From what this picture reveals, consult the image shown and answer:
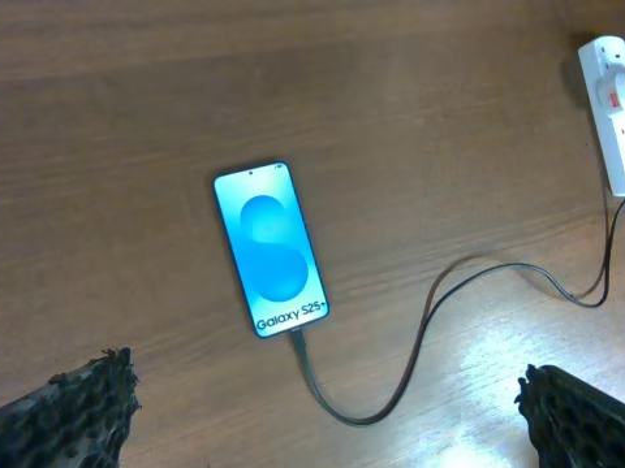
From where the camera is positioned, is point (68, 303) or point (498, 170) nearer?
point (68, 303)

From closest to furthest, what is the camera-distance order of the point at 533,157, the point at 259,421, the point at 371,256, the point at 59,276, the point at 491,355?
1. the point at 59,276
2. the point at 259,421
3. the point at 371,256
4. the point at 491,355
5. the point at 533,157

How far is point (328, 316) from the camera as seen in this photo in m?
0.422

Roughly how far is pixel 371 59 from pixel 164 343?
0.356m

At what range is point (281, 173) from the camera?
413 mm

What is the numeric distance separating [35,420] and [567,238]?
56.9 centimetres

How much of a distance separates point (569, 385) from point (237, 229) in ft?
1.128

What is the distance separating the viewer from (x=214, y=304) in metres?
0.396

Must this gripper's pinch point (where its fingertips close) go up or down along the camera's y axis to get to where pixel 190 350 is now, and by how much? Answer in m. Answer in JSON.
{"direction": "down", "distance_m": 0.071}

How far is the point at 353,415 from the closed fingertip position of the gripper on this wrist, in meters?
0.361

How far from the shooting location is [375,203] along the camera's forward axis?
1.458ft

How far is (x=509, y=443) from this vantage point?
46.5 cm

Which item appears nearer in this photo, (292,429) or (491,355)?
(292,429)

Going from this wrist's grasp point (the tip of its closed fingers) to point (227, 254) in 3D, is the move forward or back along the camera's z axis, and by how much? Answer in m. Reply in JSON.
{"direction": "forward", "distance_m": 0.307}

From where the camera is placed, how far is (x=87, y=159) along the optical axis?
0.379m

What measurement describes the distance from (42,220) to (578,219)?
22.99 inches

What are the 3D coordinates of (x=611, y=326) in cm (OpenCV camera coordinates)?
(38.4, 12.0, 51.7)

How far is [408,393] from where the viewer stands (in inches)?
17.25

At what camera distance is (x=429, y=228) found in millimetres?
459

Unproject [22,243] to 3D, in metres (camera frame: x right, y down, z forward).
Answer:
(-0.239, 0.008, 0.361)

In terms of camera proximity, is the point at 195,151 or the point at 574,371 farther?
the point at 574,371

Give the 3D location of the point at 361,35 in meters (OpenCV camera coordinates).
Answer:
(0.053, -0.215, 0.455)

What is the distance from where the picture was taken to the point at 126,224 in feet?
1.255

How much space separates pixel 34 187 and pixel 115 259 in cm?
8.7

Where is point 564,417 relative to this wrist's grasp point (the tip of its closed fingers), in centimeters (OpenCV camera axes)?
(4.5, 0.2, -1.6)

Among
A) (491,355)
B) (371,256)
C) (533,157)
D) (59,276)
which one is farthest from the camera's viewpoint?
(533,157)

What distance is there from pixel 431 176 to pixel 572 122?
0.226 m
